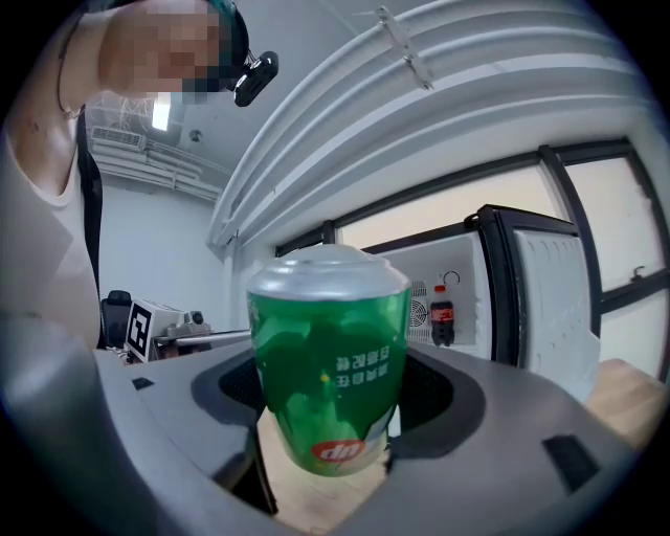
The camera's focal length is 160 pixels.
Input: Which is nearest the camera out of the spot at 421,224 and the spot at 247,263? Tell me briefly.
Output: The spot at 421,224, by the look of it.
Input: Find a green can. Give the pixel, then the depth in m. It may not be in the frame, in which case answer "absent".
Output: 329,366, 0.05 metres
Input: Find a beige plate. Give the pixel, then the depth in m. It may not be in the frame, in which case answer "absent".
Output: absent
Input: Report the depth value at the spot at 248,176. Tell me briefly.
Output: Somewhere near 1.00 metres.
